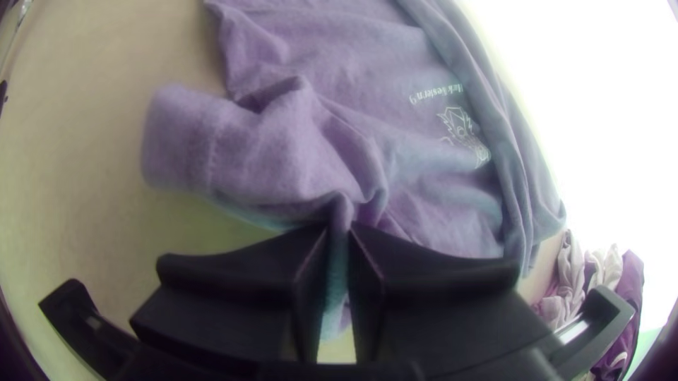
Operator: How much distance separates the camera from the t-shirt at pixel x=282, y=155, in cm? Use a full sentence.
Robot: The distance from the camera to the t-shirt at pixel x=282, y=155 is 10 cm.
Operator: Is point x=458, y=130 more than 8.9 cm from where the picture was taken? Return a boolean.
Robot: True
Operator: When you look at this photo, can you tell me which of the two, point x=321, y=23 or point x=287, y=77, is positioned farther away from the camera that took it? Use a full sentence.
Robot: Comparing point x=321, y=23 with point x=287, y=77, the object at greater depth is point x=321, y=23.
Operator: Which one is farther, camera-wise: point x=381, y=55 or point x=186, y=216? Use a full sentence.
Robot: Between point x=381, y=55 and point x=186, y=216, the greater distance from the camera belongs to point x=381, y=55.
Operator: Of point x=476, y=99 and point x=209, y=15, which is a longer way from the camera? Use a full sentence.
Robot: Of point x=476, y=99 and point x=209, y=15, the more remote from the camera is point x=476, y=99.
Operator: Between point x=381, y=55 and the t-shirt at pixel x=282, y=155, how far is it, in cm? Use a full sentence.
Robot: The real-world distance between the t-shirt at pixel x=282, y=155 and point x=381, y=55 is approximately 12 cm.
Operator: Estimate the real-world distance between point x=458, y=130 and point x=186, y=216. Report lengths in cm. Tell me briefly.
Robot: Straight-line distance, point x=458, y=130 to point x=186, y=216: 19 cm.
